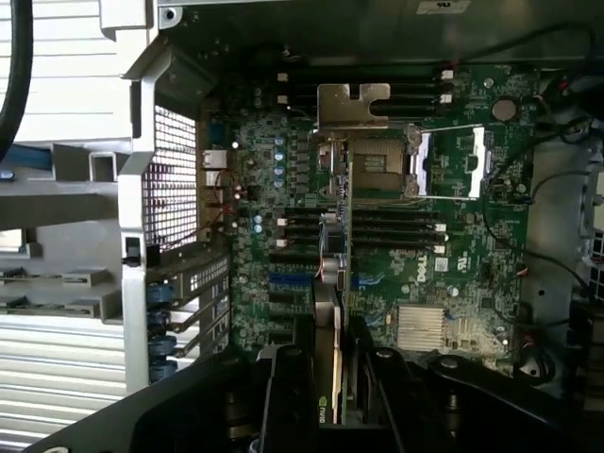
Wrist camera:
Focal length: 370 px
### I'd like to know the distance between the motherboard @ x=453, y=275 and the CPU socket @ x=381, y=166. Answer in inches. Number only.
5

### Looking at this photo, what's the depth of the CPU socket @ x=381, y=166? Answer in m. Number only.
0.35

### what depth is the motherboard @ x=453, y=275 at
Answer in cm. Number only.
35

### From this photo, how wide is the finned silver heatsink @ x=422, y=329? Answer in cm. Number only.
4

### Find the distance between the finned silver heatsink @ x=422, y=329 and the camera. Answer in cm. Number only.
36

